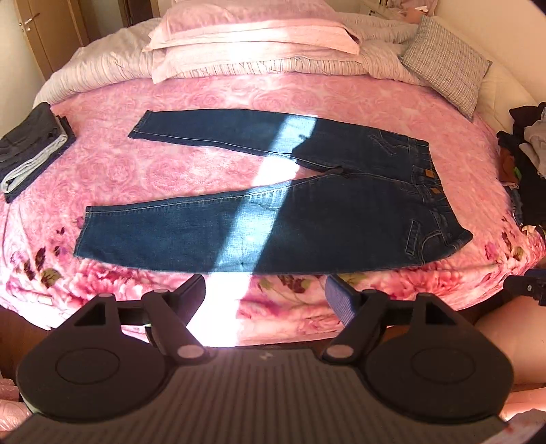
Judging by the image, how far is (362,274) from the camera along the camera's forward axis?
0.451m

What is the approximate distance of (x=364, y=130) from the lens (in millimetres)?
661

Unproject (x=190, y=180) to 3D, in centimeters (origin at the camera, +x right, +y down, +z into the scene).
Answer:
(-17.1, -8.3, 56.6)

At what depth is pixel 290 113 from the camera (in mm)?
697

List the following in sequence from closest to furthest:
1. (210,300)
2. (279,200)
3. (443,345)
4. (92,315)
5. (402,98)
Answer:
(443,345), (92,315), (210,300), (279,200), (402,98)

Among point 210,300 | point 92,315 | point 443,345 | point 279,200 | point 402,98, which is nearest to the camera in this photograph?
point 443,345

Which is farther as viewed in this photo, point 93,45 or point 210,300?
point 93,45

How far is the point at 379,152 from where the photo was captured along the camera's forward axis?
604 mm

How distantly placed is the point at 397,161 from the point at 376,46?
2.025 ft

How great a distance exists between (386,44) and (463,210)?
2.634 feet

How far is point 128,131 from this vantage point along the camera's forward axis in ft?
2.193

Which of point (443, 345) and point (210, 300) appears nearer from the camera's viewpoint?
point (443, 345)

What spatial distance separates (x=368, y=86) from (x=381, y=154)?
41.9 cm

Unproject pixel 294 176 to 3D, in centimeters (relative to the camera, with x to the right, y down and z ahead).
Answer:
(6.7, -9.3, 58.2)

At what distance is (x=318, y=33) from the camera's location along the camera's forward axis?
68.8cm

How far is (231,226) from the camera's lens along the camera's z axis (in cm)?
48.7

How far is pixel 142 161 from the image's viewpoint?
0.599 meters

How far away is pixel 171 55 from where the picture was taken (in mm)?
714

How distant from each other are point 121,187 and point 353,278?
1.837 feet

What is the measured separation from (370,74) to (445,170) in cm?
50.0

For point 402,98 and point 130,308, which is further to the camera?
point 402,98

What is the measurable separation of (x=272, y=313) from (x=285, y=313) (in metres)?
0.024

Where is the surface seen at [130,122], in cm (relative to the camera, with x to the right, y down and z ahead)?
(-43.0, -29.8, 69.1)
